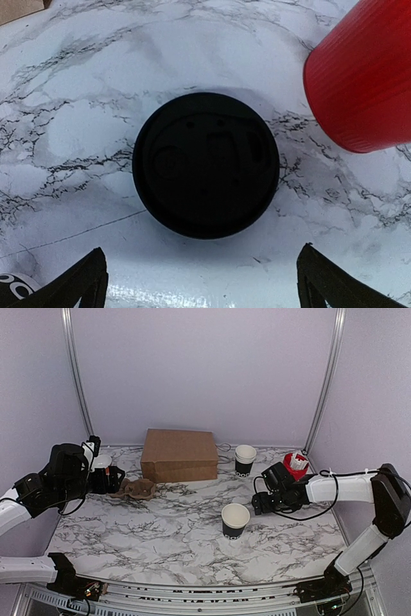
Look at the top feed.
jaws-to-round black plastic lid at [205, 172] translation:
Right 0.2 centimeters / up 2.8 centimeters / forward 3.7 centimeters
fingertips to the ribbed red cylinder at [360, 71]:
13.3 centimeters
